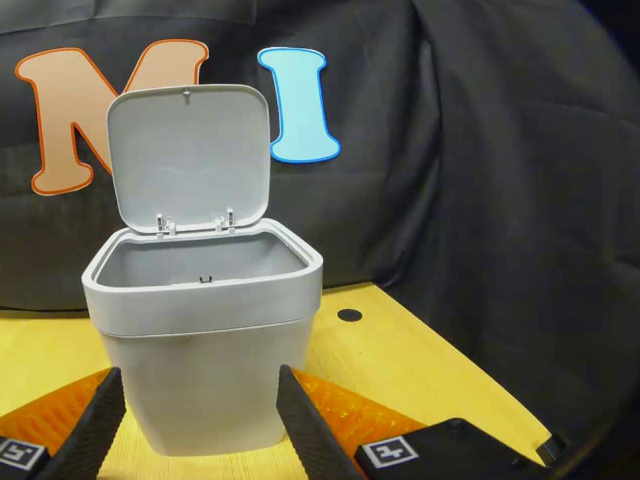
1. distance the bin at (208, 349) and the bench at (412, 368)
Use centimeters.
My estimate is 43.1 cm.
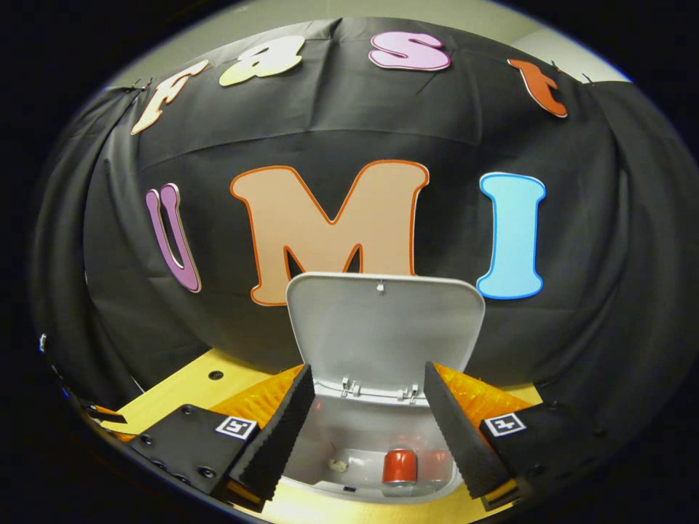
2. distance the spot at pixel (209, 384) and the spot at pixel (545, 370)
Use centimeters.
My estimate is 99.1 cm.
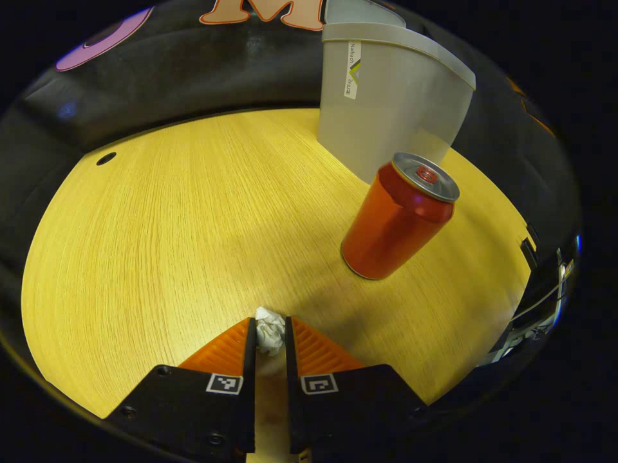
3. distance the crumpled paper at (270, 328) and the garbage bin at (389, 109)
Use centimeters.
My estimate is 27.8 cm.
